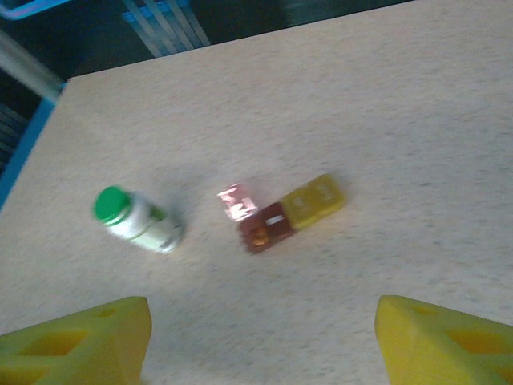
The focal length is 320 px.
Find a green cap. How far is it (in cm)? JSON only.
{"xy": [113, 200], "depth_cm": 31.9}
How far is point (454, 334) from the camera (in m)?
0.070
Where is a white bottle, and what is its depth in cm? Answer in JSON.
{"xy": [134, 220], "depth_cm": 32.9}
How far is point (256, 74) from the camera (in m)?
0.481
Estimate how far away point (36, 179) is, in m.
0.583
